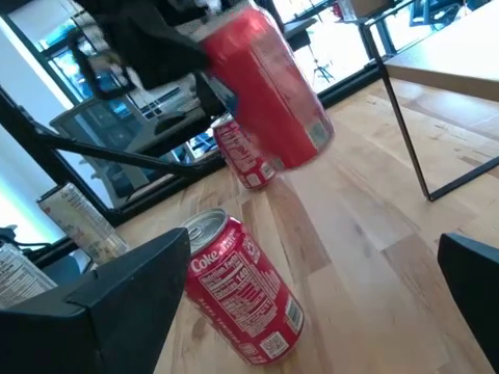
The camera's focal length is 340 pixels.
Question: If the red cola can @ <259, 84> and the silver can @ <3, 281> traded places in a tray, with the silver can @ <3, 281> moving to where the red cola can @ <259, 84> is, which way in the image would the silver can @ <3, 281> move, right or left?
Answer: right

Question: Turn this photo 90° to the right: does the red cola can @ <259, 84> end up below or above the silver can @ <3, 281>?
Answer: below

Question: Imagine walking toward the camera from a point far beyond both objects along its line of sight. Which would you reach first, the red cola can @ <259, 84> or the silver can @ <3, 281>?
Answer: the silver can

